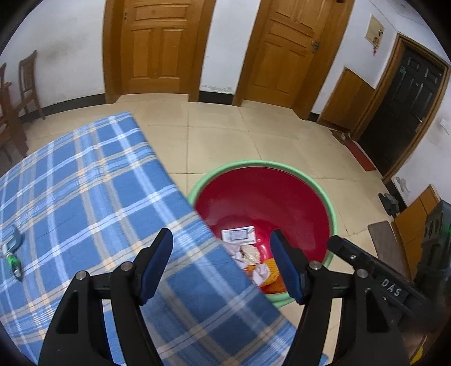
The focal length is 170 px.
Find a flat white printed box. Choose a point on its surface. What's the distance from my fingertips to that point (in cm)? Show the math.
Where the fingertips would meet: pixel (223, 231), depth: about 13.1 cm
Flat white printed box: pixel (239, 234), depth: about 45.3 cm
Ahead = object depth - fingertip depth = 45.3 - 13.1 = 32.2 cm
Right of the fingertips: about 4.2 cm
Down from the fingertips: about 9.5 cm
Straight-line distance = sqrt(ahead^2 + right^2 + down^2) = sqrt(32.2^2 + 4.2^2 + 9.5^2) = 33.8 cm
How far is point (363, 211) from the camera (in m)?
1.071
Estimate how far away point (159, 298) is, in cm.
13.0
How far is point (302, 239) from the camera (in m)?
0.325
